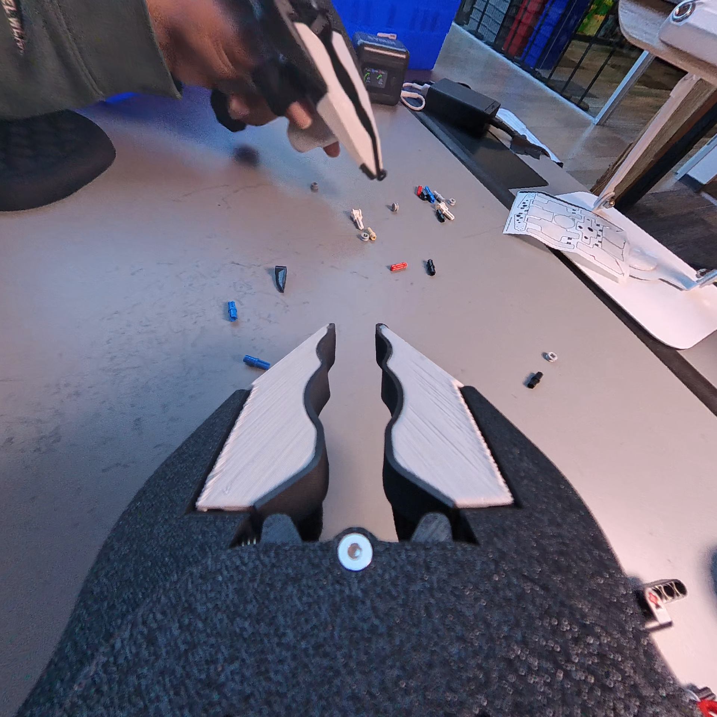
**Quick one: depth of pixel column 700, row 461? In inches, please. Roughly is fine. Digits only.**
9

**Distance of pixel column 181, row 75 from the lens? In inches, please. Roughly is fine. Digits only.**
10

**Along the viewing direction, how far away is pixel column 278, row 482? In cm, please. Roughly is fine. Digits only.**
7

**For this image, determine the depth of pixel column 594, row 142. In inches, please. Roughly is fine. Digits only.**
104

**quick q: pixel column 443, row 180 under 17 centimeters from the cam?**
no

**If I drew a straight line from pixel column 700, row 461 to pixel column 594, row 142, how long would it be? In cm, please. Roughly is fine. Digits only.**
363

